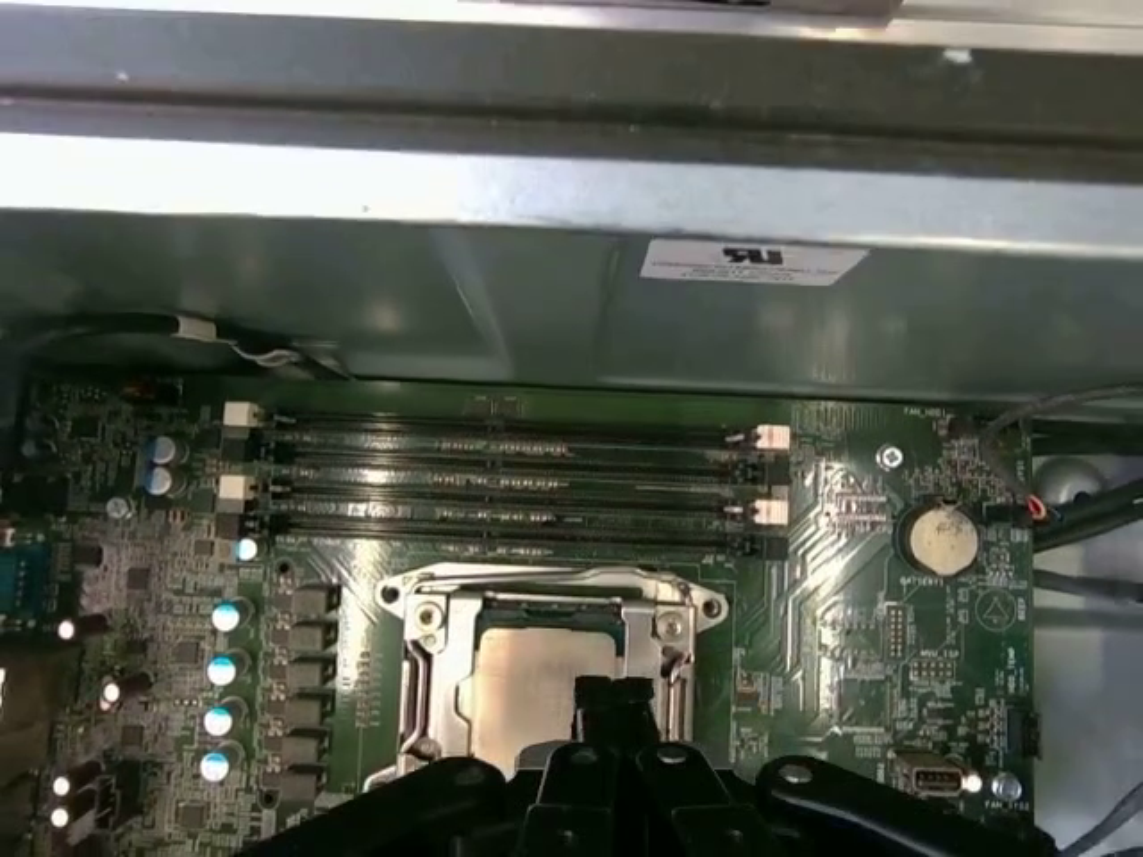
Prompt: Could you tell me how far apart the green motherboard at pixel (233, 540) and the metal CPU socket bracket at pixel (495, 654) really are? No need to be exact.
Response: Looks like 0.08 metres.

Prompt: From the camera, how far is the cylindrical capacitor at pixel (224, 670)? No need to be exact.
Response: Close to 0.20 metres.

